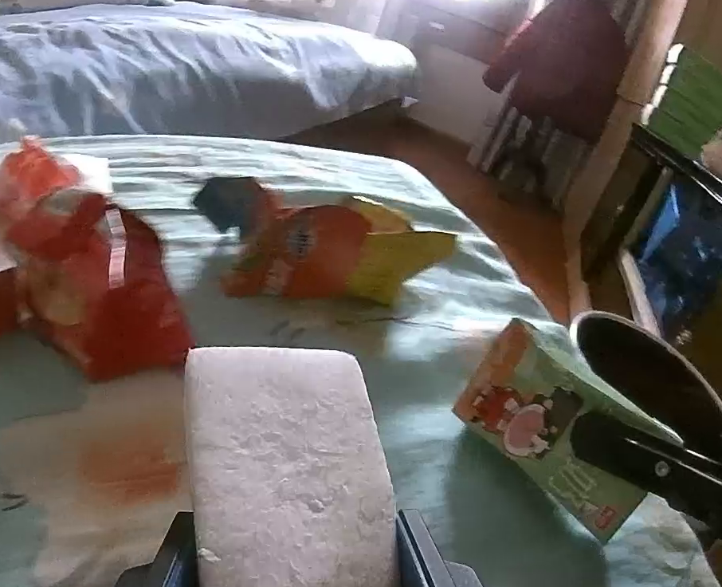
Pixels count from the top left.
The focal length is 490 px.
Along the viewing direction, how far away is the spot at pixel [253, 340]? (Unit: centimetres)
Answer: 21.4
Where along the depth axis is the spot at pixel [641, 291], counting from the camera? (Unit: centimetres)
Answer: 100.0
how much behind the spot at pixel [389, 537] is the spot at pixel [170, 426]
(Unit: centimetres)
Answer: 6.7
Let me know the depth of the spot at pixel [377, 104]. (Unit: centimetres)
Answer: 146.9
Could you check if the spot at pixel [106, 294] is closer to the camera than 7 centimeters? Reply YES or NO.
Answer: NO.
How far away does the spot at pixel [29, 381] sit from the point where this was shot? (Unit: centimetres)
Answer: 16.0
